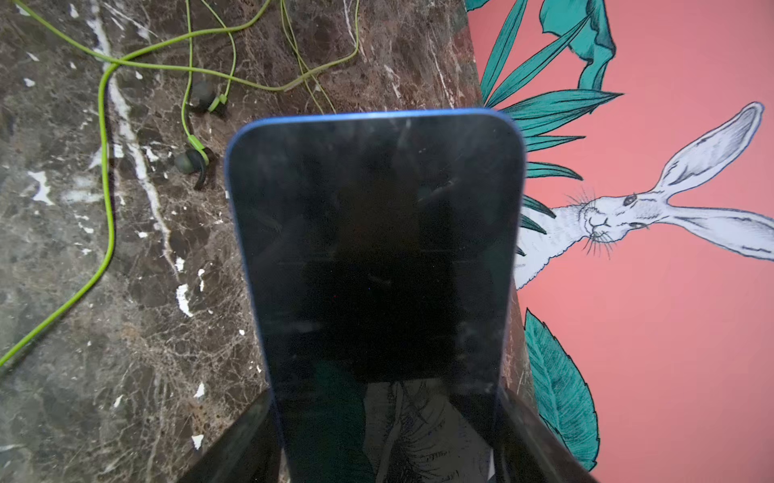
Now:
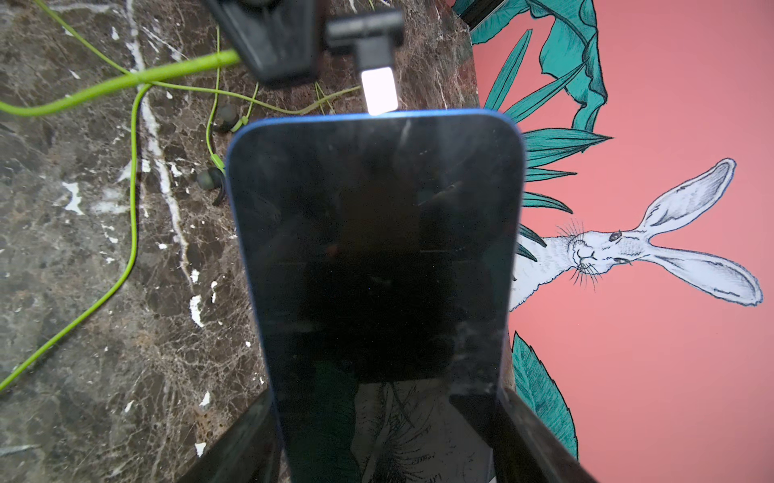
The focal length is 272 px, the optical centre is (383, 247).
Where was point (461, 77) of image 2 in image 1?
[457, 45]
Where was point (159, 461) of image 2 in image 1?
[155, 456]
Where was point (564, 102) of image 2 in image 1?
[569, 61]
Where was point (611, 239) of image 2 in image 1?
[625, 203]
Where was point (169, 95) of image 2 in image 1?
[139, 76]
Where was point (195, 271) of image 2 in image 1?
[179, 259]
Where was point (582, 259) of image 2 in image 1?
[594, 227]
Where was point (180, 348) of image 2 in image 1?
[169, 339]
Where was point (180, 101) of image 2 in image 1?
[151, 81]
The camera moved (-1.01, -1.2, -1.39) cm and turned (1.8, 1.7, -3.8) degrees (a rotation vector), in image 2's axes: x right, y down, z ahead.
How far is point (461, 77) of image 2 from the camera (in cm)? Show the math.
Same point in image 1: (457, 45)
Lens distortion: small, but non-square pixels can throw off triangulation
Depth ≈ 52.6 cm
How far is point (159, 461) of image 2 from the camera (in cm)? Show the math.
Same point in image 1: (155, 456)
Lens distortion: small, but non-square pixels can throw off triangulation
Depth ≈ 16.8 cm
